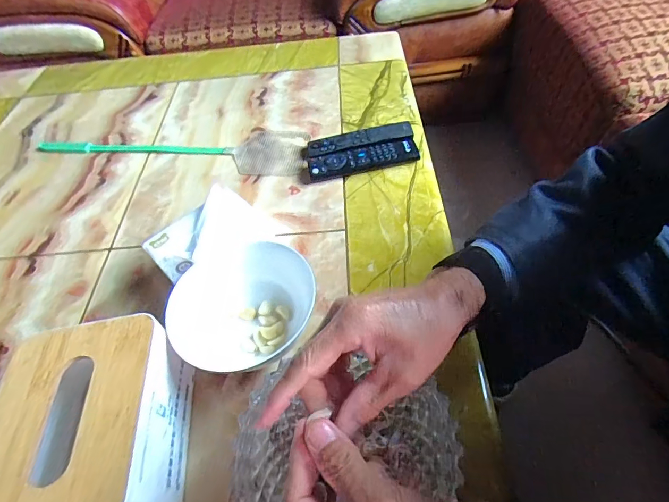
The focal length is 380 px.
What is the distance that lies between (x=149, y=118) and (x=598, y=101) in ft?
2.912

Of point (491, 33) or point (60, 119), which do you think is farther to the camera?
point (491, 33)

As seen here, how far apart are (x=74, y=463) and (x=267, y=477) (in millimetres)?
141

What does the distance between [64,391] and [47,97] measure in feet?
2.334

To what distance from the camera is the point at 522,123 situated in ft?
3.732

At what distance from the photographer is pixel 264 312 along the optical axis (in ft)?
1.365

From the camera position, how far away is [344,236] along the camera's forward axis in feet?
1.625

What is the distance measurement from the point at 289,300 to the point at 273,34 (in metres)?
0.985

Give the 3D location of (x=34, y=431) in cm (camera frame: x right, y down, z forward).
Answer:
(-22.0, 13.4, 30.0)

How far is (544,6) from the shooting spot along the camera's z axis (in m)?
1.021

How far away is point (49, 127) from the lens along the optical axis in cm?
73.5

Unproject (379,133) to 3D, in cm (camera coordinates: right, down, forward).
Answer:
(7.2, -18.1, 58.5)

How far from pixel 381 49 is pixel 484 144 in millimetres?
598

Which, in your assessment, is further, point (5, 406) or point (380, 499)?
point (5, 406)

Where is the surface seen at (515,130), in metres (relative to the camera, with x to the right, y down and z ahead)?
(0.569, -0.377, 1.163)

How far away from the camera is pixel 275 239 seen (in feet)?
1.642

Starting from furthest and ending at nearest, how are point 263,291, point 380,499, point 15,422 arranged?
point 263,291 > point 15,422 > point 380,499

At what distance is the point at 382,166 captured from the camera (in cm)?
55.7

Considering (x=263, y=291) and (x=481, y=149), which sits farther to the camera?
(x=481, y=149)

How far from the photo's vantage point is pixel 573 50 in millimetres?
880

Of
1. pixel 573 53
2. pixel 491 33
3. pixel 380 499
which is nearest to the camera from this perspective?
pixel 380 499

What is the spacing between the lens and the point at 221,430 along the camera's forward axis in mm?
376

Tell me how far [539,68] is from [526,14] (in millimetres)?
202
